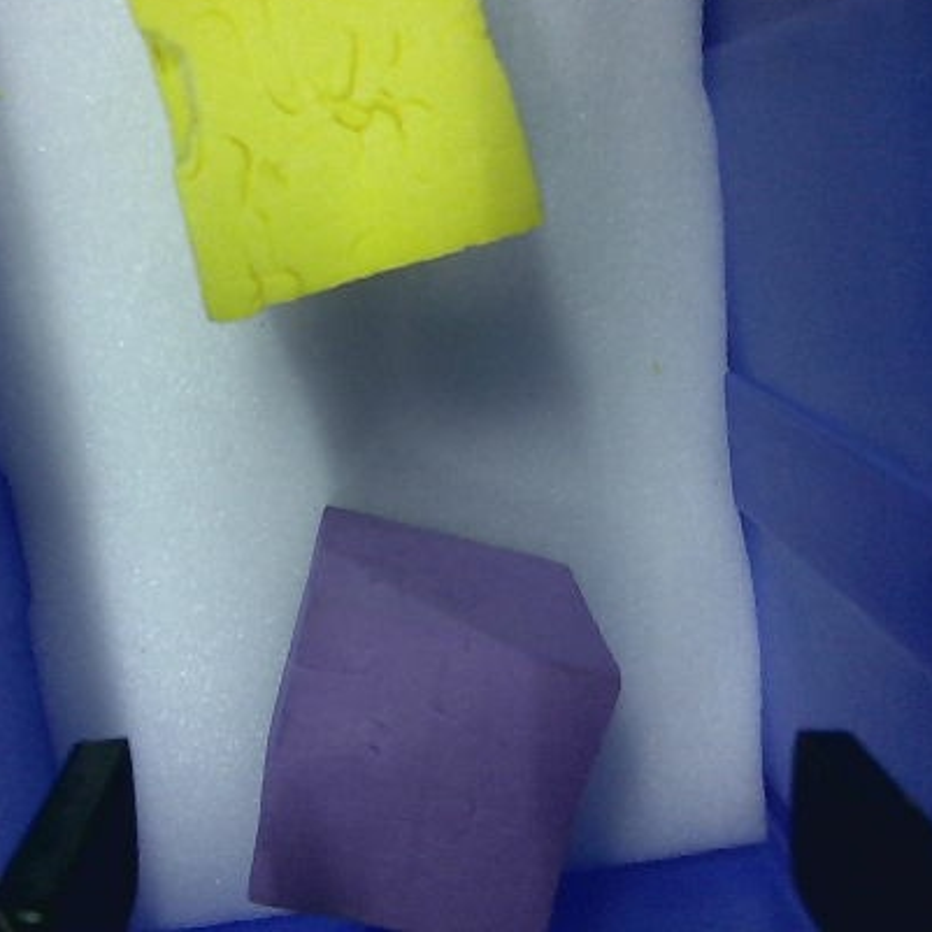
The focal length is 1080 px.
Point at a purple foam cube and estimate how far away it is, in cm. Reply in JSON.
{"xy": [424, 740], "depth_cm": 19.8}
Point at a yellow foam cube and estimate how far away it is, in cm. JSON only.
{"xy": [333, 94], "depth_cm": 17.3}
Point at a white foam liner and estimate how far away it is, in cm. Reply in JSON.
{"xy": [87, 398], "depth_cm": 24.4}
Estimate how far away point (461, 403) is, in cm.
24.5
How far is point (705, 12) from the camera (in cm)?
22.7
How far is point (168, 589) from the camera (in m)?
0.25
